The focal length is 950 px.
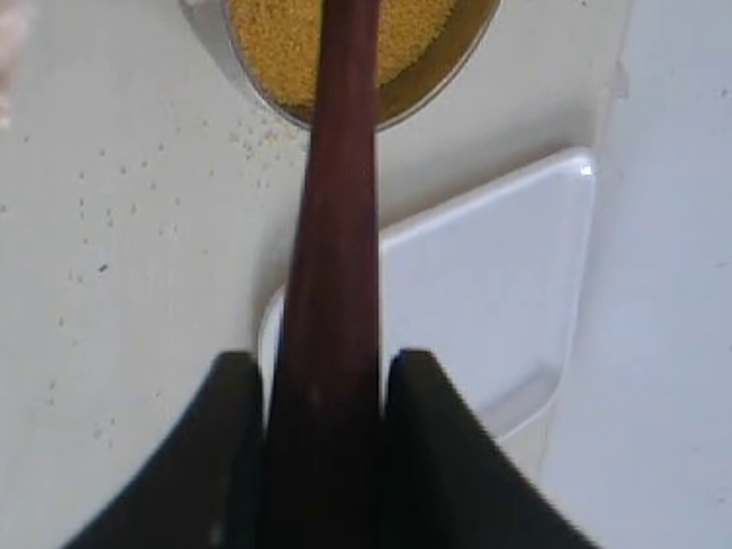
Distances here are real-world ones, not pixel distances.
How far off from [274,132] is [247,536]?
1.052 ft

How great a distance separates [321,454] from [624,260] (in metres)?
0.55

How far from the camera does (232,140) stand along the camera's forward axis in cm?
38.6

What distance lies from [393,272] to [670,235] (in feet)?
0.64

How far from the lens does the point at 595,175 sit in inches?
23.29

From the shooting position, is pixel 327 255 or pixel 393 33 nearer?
pixel 327 255

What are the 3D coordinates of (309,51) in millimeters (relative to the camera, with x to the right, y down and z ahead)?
(-20, -80, 336)

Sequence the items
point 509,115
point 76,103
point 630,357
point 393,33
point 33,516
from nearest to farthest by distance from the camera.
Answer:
point 76,103 → point 393,33 → point 33,516 → point 509,115 → point 630,357

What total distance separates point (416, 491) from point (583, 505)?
0.65 m

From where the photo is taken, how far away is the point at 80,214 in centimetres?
34.9

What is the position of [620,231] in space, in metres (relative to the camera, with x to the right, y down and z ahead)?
(0.162, -0.028, 0.618)

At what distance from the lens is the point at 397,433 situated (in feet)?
0.33

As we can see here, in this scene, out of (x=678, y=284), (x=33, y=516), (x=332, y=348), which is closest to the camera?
(x=332, y=348)

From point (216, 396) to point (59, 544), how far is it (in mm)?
345

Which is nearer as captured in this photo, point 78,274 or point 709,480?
point 78,274

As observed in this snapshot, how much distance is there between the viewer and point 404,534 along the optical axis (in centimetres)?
9.7

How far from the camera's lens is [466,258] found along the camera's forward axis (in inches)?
21.48

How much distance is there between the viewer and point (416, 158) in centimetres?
47.8

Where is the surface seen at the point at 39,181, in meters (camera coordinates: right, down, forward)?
(-0.115, -0.033, 0.332)

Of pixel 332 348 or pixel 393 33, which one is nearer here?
pixel 332 348

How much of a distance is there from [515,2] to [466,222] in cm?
12.2

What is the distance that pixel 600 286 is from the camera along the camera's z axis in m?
0.64

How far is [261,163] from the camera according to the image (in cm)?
40.3
